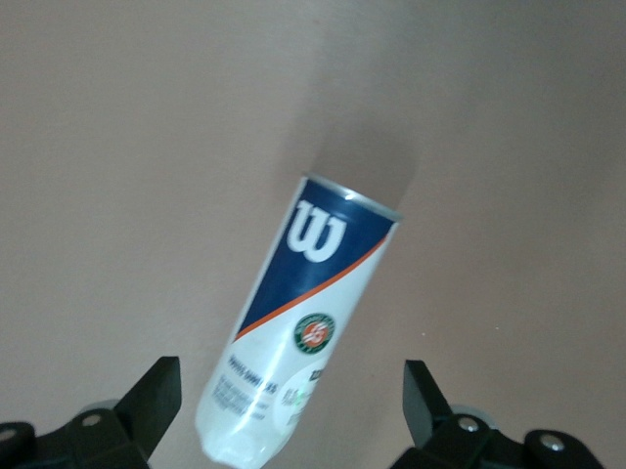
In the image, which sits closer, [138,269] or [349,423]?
[138,269]

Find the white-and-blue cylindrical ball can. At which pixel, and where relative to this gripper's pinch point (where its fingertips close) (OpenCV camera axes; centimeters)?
(293,337), offset (-0.4, 0.1, 7.8)

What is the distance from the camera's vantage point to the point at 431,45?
286mm

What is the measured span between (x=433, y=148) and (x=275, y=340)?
7.47 inches

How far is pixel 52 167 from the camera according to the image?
0.958 feet

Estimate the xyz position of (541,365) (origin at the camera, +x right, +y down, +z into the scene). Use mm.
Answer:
(197, 112, 329)

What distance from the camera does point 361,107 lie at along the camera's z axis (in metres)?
0.292

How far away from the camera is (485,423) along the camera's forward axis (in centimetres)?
10.6

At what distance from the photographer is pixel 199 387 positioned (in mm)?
326

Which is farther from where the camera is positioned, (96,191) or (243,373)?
(96,191)

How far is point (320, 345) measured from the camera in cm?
24.8

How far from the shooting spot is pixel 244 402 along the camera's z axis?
0.250 m

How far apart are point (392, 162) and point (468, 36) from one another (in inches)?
4.30

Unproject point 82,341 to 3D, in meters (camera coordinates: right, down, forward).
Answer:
(-0.196, 0.087, 0.316)

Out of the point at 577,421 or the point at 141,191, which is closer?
the point at 141,191

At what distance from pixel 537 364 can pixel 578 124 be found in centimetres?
20.4

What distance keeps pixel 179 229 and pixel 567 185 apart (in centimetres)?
31.6

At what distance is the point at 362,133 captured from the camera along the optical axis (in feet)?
0.968
